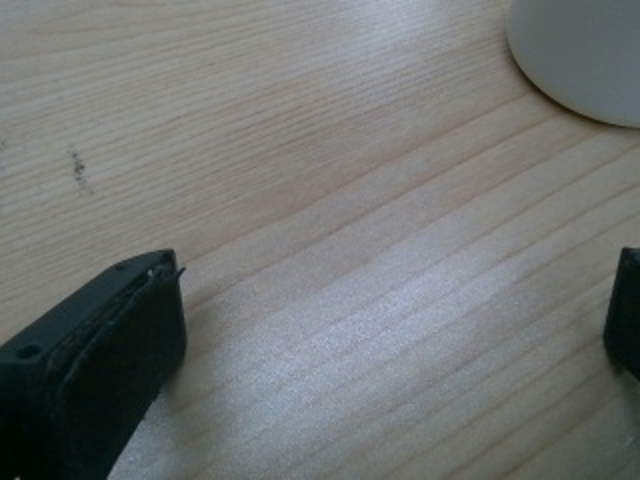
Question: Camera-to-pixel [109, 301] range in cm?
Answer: 6.8cm

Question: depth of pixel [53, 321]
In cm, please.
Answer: 6.4cm

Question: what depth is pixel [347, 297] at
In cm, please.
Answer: 10.0cm

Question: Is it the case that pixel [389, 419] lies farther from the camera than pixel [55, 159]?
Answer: no

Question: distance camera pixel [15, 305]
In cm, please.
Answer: 10.3cm

